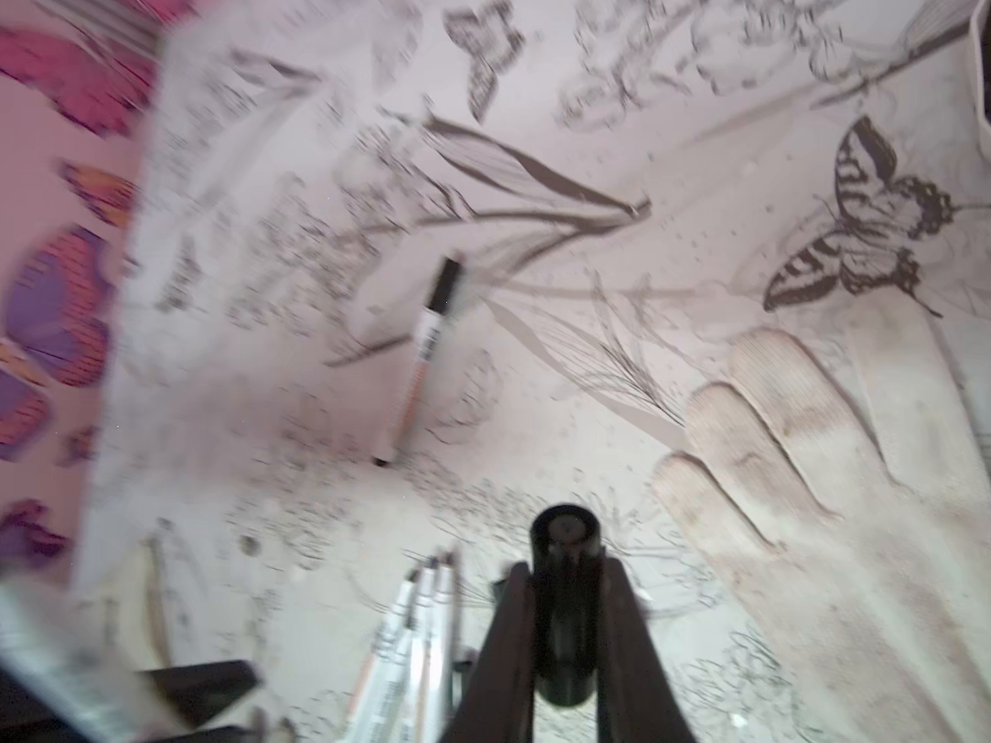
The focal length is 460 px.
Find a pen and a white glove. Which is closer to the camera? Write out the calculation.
Pen: pixel (437, 306), depth: about 29.8 cm
White glove: pixel (936, 634), depth: about 16.9 cm
Compare the depths: 16.9 < 29.8
Closer to the camera: white glove
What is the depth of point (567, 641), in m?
0.08
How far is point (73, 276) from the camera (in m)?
0.56
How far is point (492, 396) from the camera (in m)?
0.28
